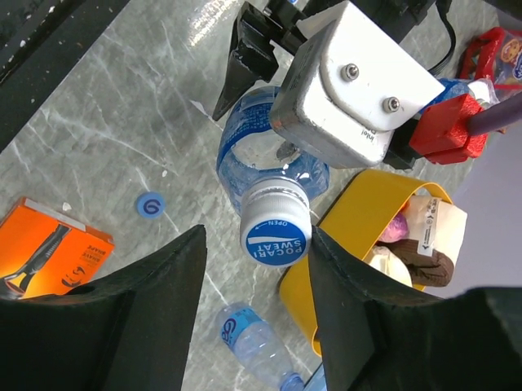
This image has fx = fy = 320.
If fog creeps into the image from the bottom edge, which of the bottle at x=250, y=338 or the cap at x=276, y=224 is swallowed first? the bottle
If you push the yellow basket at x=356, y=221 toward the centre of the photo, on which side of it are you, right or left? right
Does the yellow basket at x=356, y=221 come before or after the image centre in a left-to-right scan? after
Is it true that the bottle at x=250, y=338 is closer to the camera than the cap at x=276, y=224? no
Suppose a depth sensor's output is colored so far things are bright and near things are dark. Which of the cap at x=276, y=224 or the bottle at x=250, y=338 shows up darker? the cap
